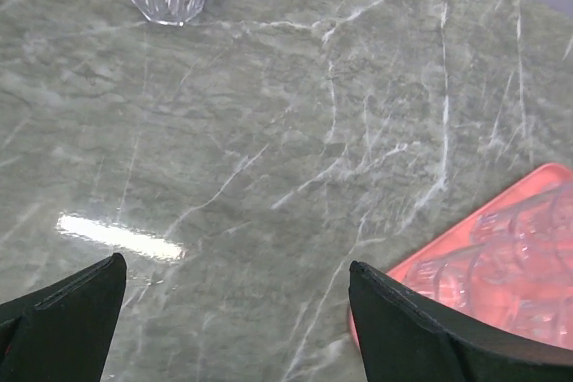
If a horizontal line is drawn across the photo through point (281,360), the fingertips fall above it.
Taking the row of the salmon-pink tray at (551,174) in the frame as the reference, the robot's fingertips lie below it.
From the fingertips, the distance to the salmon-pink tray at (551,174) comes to 422 mm.
